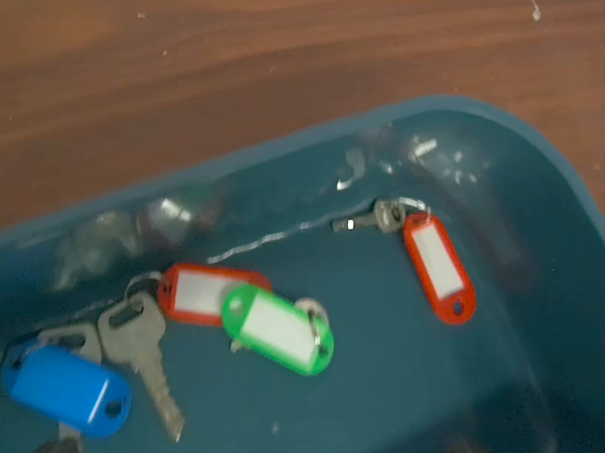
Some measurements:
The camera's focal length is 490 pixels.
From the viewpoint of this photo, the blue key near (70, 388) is 18.0 centimeters away.
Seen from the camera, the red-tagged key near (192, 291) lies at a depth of 20.1 centimeters.
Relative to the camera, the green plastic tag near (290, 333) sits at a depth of 19.7 centimeters.
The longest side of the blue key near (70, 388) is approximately 4.9 centimeters.
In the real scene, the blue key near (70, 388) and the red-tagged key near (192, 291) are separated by 5.5 centimeters, point to point.
